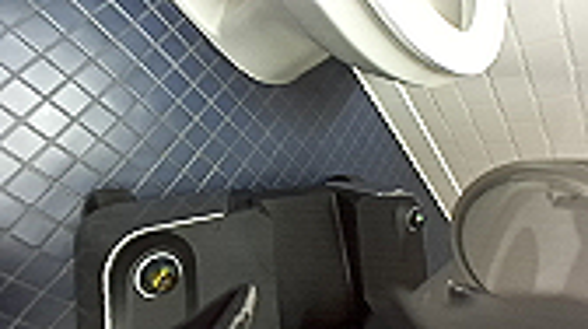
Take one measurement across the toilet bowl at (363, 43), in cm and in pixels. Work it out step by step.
Actual span ≈ 54.8 cm
Edge pixels: (215, 43), (498, 43)
Span in the image = 498 - 215 = 283 px
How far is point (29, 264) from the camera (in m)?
0.535
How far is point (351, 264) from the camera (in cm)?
63.8
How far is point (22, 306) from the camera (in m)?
0.527
